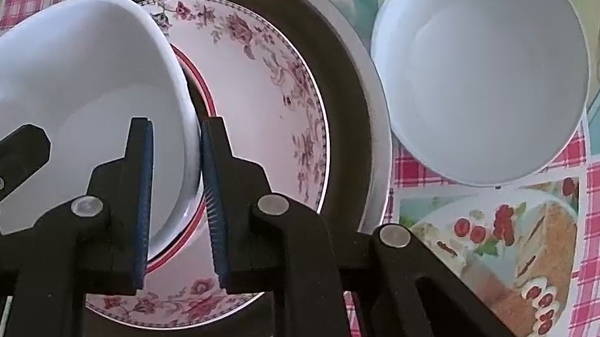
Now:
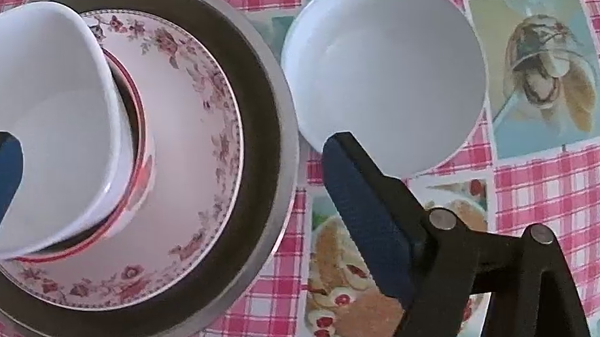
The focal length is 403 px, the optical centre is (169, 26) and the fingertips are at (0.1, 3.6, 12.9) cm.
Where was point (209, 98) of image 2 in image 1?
[290, 92]
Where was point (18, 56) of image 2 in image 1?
[71, 51]
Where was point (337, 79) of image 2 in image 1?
[431, 66]
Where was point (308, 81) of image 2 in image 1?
[400, 69]
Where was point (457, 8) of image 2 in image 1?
out of view
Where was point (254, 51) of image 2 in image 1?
[338, 36]
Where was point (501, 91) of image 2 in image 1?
[595, 76]
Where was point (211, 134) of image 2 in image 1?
[292, 133]
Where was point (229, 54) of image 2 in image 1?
[311, 41]
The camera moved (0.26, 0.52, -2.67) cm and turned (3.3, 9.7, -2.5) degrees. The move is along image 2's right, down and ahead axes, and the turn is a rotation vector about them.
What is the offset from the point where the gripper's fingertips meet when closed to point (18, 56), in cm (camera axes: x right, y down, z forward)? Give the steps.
In image 1: (71, 51)
Lens distortion: too large to triangulate
Depth ~ 19.0 cm
Right of the camera ~ -7.5 cm
Down from the camera ~ 1.5 cm
From the fingertips = (right, down, depth) - fingertips = (-7.5, 1.5, 19.0) - (0.1, 3.6, 12.9) = (-7.6, -2.1, 6.1) cm
Between the fingers? no
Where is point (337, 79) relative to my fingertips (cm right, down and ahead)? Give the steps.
In image 1: (431, 66)
Lens distortion: too large to triangulate
Depth ~ 21.3 cm
Right of the camera ~ 9.6 cm
Down from the camera ~ 3.0 cm
From the fingertips = (right, down, depth) - fingertips = (9.6, 3.0, 21.3) - (0.1, 3.6, 12.9) = (9.5, -0.6, 8.4) cm
Between the fingers? no
